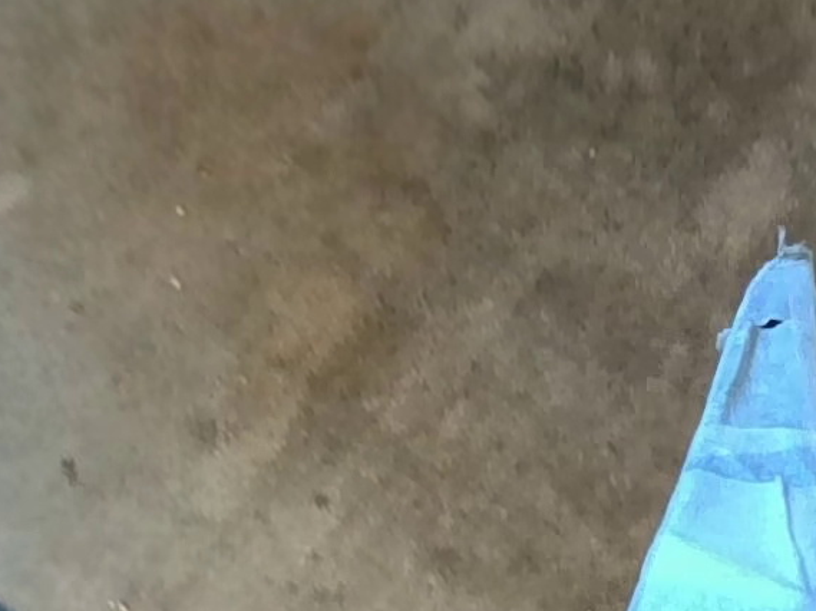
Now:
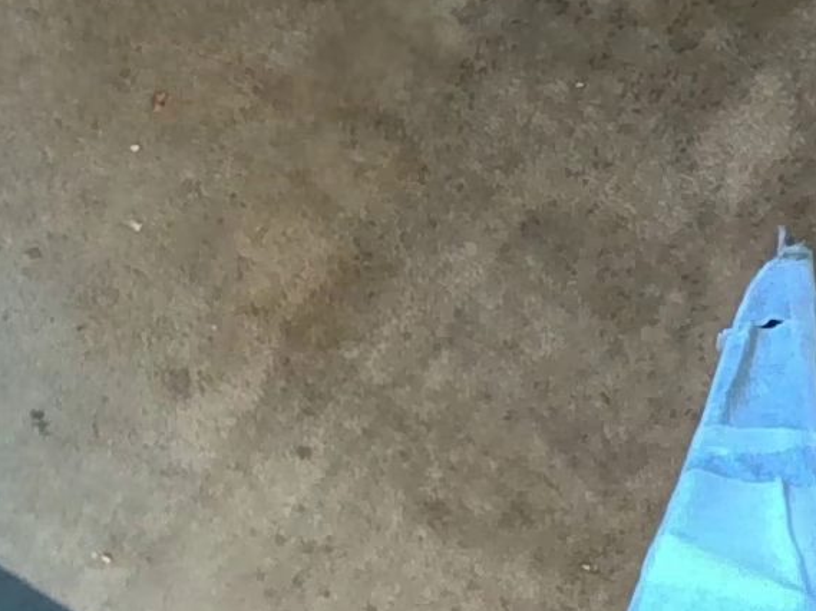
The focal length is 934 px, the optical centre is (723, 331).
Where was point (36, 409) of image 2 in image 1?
[67, 459]
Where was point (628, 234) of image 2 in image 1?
[635, 290]
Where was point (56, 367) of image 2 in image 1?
[90, 418]
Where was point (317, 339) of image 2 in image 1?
[340, 390]
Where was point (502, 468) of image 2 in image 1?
[512, 516]
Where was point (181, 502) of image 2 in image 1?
[200, 551]
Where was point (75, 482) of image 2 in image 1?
[98, 531]
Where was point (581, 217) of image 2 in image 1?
[592, 274]
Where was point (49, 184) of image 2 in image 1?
[97, 244]
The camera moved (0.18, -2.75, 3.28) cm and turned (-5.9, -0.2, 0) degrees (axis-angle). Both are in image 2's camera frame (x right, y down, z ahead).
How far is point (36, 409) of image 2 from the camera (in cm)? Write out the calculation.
Same point in image 1: (67, 459)
Lens distortion: small
Corrected for the turn = (67, 459) rotated by (5.9, 0.2, 0) degrees = (78, 362)
Parallax in y = 362 - 409 = -47 px
Pixels from centre = 362 - 331 = 31 px
Depth = (focal length · move down - pixels from centre · move ahead) / parallax = (934 · (-2.75) - 31 · 3.28) / (-47) = (-2568.5 - 101.68) / (-47) = -2670.18 / (-47) = 56.8 cm
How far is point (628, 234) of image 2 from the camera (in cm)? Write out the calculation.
Same point in image 1: (635, 290)
Lens distortion: small
Corrected for the turn = (635, 290) rotated by (5.9, 0.2, 0) degrees = (637, 193)
Parallax in y = 193 - 234 = -41 px
Pixels from centre = 193 - 331 = -138 px
Depth = (focal length · move down - pixels from centre · move ahead) / parallax = (934 · (-2.75) - (-138) · 3.28) / (-41) = (-2568.5 - (-452.64)) / (-41) = -2115.86 / (-41) = 51.6 cm
